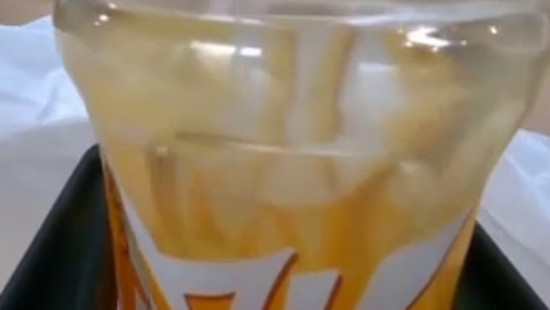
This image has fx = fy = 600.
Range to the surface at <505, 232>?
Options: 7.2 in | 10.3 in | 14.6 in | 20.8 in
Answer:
7.2 in
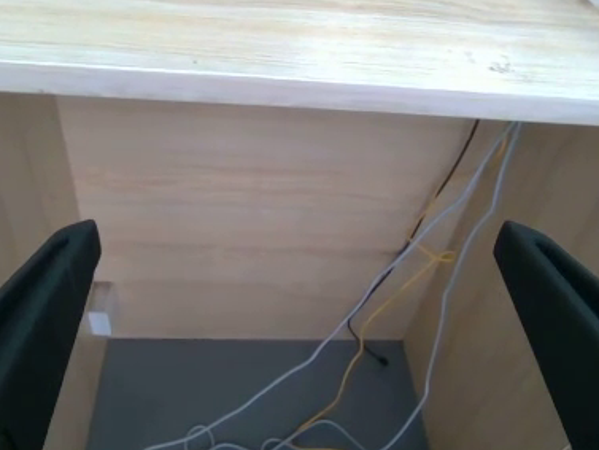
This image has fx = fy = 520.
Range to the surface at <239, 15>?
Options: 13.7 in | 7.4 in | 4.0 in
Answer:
13.7 in
